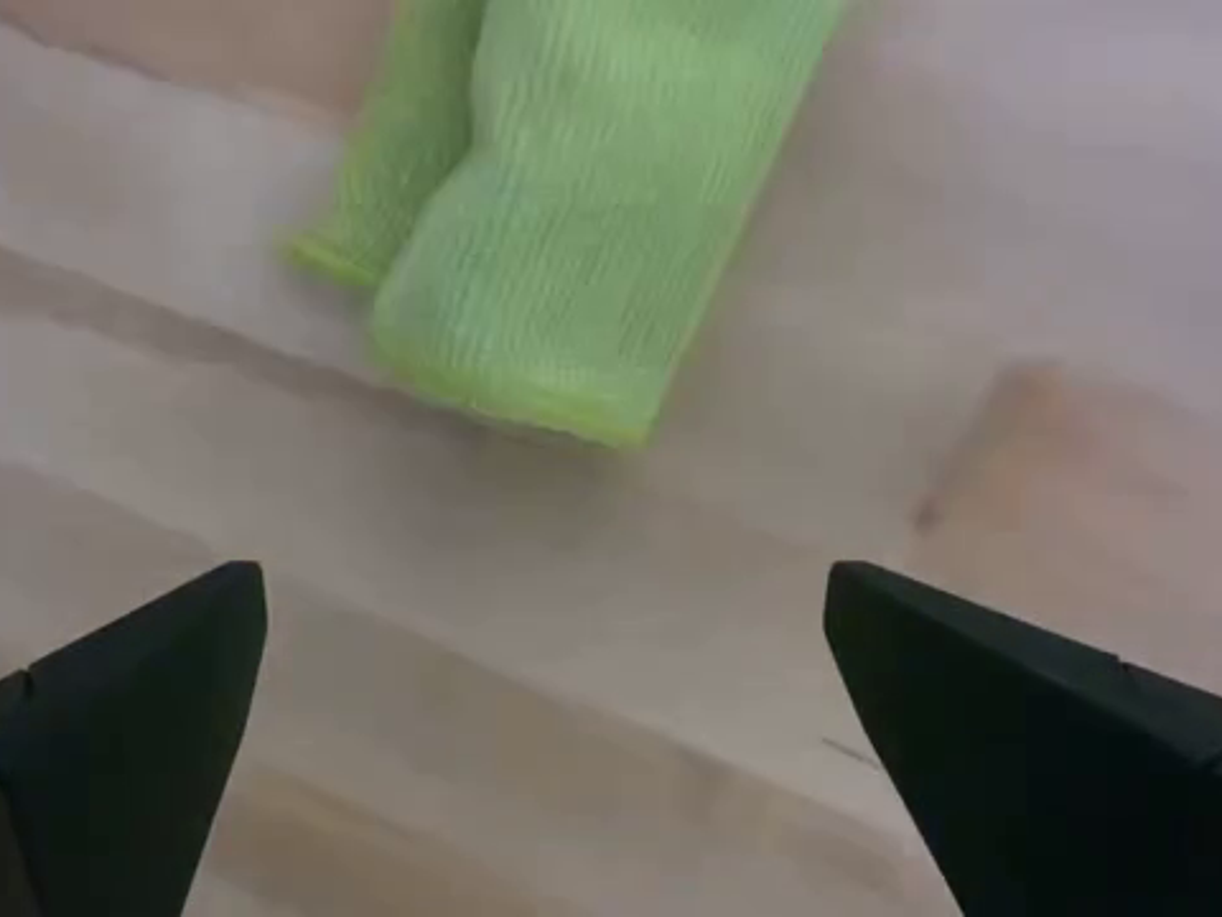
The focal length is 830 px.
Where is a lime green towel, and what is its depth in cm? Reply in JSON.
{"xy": [635, 92], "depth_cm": 13.7}
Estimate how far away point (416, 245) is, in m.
0.150
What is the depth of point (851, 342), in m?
0.148
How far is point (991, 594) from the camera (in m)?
0.148
